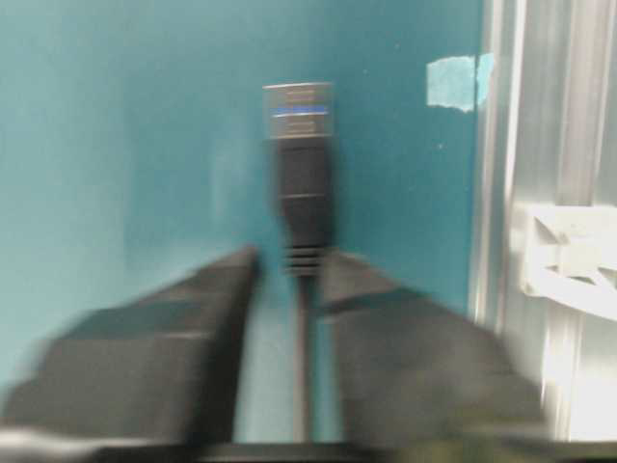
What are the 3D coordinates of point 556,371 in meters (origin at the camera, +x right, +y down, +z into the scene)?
(0.064, 0.033, 0.159)

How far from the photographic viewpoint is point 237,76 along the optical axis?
156 mm

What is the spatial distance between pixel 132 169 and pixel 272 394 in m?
0.08

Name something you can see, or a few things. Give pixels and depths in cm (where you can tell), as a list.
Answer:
- teal cloth (116, 116): 15.9 cm
- USB cable (305, 193)
- silver rail (500, 193): 14.8 cm

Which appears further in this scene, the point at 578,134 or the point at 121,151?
the point at 121,151

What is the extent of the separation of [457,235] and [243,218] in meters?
0.06

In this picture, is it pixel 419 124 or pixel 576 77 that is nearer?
pixel 576 77

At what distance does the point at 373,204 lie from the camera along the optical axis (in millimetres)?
166

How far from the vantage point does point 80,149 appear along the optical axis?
0.16 m

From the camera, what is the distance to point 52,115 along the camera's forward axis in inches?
6.27

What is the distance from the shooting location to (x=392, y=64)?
0.509 feet

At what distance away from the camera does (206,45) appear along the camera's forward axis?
0.15 meters

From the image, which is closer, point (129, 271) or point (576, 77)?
point (576, 77)

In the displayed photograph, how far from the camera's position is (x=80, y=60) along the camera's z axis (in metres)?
0.15

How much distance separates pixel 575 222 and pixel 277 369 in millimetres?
91

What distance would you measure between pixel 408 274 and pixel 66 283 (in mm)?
94

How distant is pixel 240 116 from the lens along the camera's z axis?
15.9 centimetres

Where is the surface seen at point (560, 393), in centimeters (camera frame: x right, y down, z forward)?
(6.6, 3.9, 16.2)
